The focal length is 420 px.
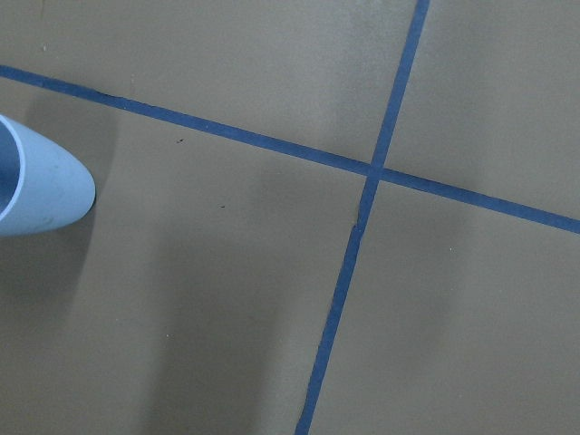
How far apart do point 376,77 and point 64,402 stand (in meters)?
0.365

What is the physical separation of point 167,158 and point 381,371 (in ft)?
0.795

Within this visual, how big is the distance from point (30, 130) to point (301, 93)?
0.199 m

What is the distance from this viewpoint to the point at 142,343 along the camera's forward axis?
13.30 inches

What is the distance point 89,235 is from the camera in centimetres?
34.4

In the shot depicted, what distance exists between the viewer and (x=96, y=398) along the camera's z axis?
0.337 metres

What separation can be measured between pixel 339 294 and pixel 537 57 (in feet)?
0.814

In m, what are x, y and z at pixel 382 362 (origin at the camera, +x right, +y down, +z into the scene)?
(0.072, 0.114, 0.328)

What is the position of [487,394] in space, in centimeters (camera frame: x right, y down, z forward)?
(15.1, 13.8, 32.3)

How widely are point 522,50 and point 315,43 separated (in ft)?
0.545

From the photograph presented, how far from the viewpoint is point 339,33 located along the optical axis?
34.4cm

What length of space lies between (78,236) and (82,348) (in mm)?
91

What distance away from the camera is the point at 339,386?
32.9 centimetres

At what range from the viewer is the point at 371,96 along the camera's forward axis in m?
0.340

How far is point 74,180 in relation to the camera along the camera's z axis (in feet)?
1.051

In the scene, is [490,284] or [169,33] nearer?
[490,284]

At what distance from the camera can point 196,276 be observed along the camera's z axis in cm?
33.9

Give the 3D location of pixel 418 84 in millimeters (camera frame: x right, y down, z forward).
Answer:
(103, -106, 339)

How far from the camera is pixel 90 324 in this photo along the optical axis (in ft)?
1.117
